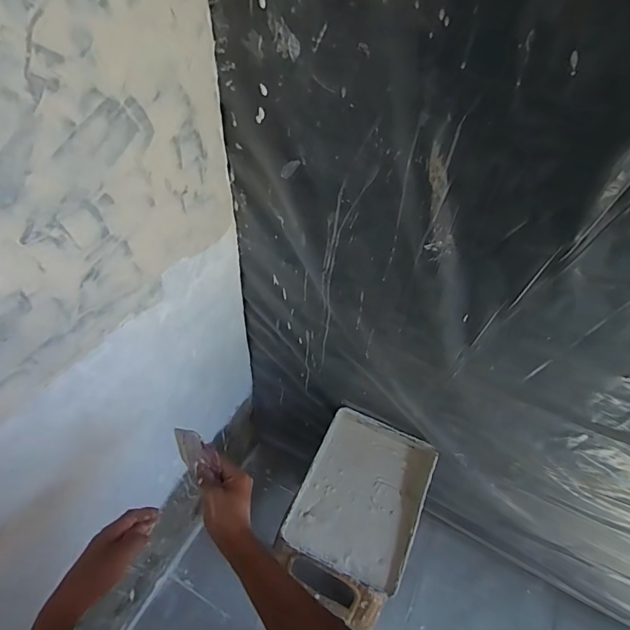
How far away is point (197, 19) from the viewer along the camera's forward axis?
20.62 inches

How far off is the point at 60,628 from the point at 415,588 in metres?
1.085

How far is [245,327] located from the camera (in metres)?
1.019

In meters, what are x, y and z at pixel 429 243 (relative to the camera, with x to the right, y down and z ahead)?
(0.172, -0.107, 0.620)

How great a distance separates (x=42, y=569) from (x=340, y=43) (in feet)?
2.912

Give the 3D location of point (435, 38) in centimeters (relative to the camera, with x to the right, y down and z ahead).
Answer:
(13.0, -29.9, 44.4)

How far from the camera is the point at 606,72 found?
1.309ft

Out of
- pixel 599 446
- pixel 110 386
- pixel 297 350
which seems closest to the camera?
pixel 110 386

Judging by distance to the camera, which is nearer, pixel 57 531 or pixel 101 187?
pixel 101 187

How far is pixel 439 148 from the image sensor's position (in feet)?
1.713

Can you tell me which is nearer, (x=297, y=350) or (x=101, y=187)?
(x=101, y=187)

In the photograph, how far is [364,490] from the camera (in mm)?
980

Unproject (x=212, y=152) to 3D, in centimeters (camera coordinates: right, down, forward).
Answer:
(-16.3, -25.8, 65.3)

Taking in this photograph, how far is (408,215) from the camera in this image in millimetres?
608

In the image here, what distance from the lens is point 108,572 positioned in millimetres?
495

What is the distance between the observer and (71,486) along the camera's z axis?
2.185 ft

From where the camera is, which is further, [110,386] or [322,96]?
[110,386]

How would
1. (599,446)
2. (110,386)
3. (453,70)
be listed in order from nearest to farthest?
(453,70)
(110,386)
(599,446)

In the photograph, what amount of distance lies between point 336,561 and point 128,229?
784 millimetres

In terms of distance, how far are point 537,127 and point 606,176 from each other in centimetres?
9.7

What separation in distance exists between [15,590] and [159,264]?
54.5 cm

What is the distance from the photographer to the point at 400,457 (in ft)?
3.375

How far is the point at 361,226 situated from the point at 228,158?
0.253m
